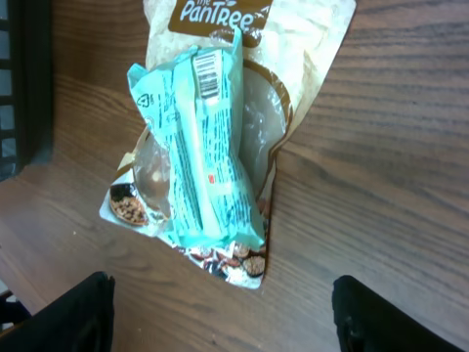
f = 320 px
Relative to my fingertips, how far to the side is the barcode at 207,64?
About 1.4 cm to the left, I think.

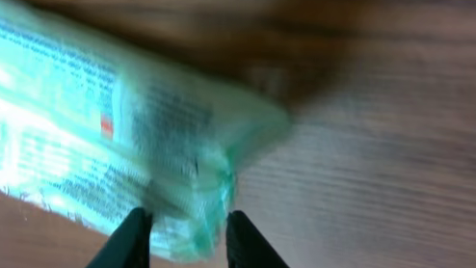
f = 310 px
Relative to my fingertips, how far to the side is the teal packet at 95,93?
About 3.2 cm to the left, I think.

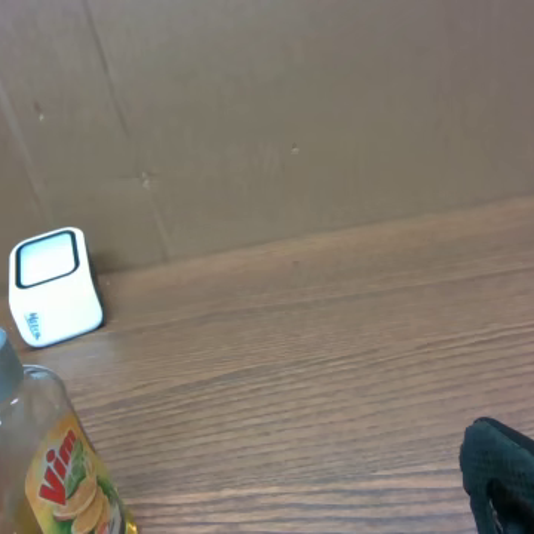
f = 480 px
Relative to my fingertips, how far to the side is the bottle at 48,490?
About 8.6 cm to the left, I think.

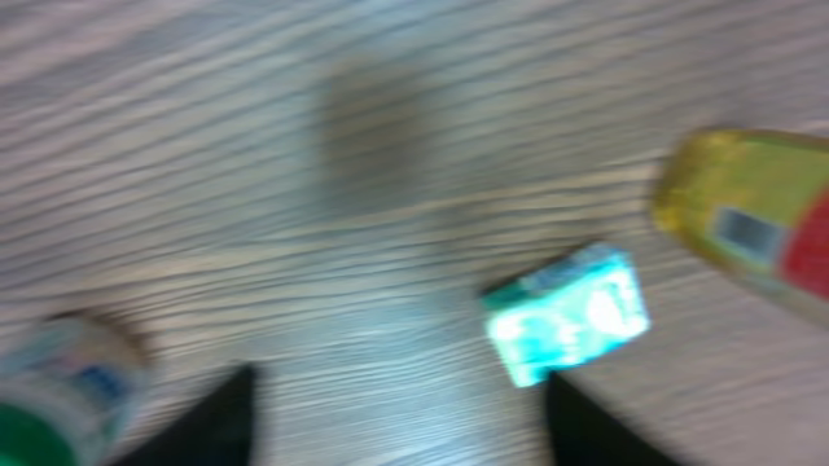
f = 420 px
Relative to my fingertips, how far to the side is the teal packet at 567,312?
About 7.6 cm to the right, I think.

